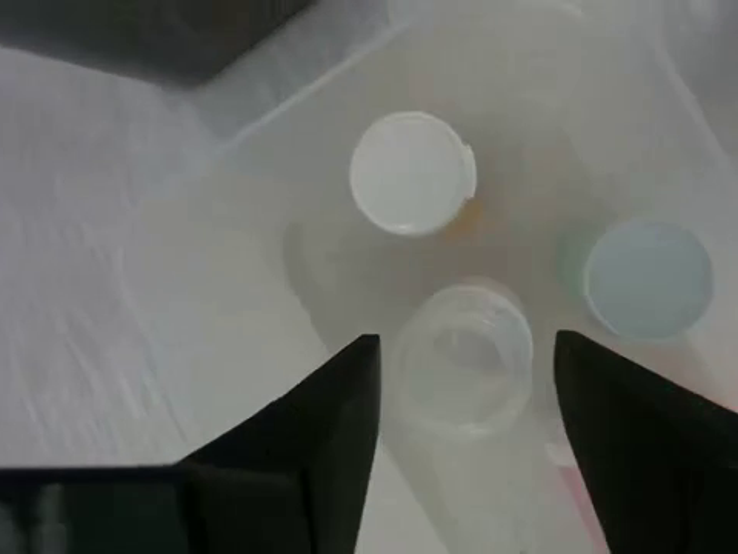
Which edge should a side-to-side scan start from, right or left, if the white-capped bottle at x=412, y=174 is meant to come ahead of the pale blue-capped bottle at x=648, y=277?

left

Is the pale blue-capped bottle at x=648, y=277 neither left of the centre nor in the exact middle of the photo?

yes

